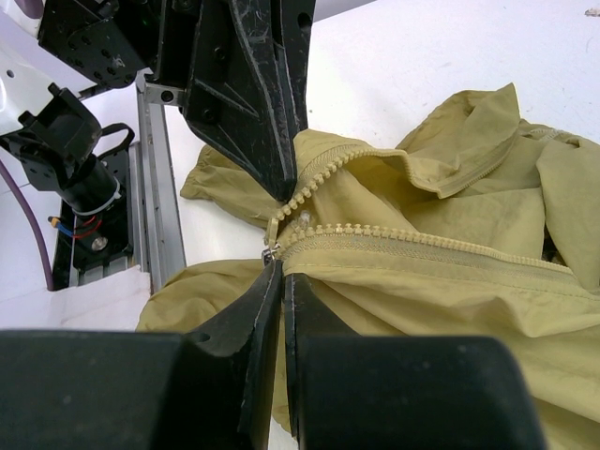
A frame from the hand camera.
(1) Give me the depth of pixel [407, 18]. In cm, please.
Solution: 62.0 centimeters
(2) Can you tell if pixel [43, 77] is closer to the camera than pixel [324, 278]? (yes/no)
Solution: No
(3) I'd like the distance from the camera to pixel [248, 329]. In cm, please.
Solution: 8.2 centimeters
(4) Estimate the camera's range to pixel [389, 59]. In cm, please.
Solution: 55.8 centimeters
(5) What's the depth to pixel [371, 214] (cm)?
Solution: 16.1 centimeters
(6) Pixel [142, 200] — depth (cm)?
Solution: 47.8 centimeters
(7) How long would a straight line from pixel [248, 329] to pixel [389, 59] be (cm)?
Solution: 57.4 centimeters
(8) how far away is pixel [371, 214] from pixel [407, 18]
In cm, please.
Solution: 60.0 centimeters
